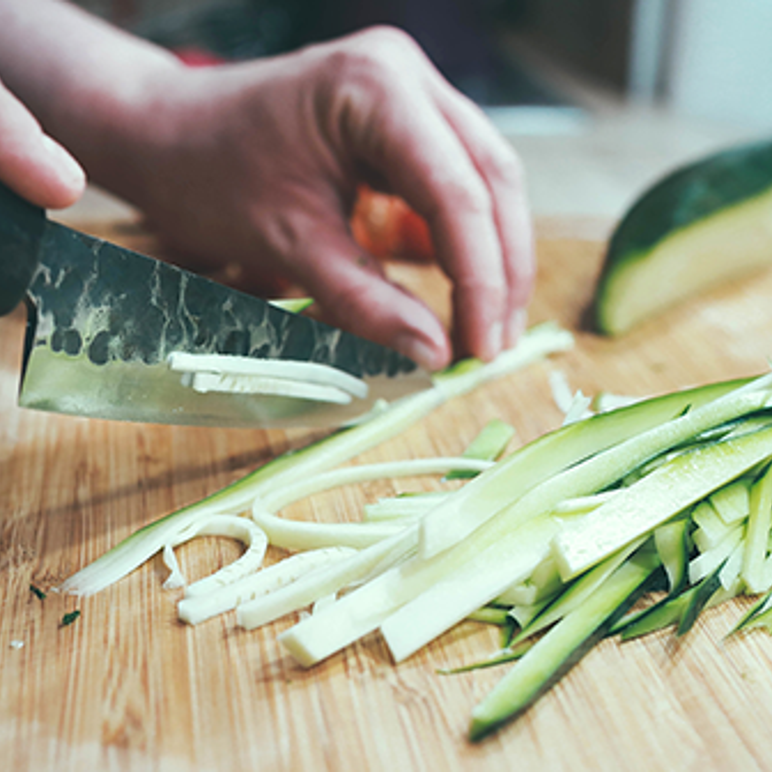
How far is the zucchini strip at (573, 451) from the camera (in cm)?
37.1
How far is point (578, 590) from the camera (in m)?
0.348
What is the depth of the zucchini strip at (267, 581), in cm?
35.5
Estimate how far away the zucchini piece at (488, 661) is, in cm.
33.9
